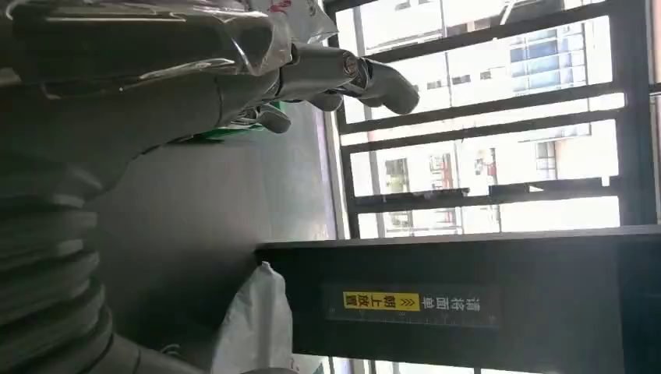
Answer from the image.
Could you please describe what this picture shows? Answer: A sideways view shows a dark robotic hand with a ribbed sleeve near plastic-wrapped items, with a dark panel bearing a Chinese label and bright barred windows beyond.
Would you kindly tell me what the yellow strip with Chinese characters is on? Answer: A dark panel
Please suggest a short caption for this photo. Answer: Robotic hand beside barred windows
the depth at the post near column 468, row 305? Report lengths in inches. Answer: about 13.9 inches
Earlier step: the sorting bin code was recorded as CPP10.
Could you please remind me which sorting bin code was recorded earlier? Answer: The recorded sorting bin code was CPP10.
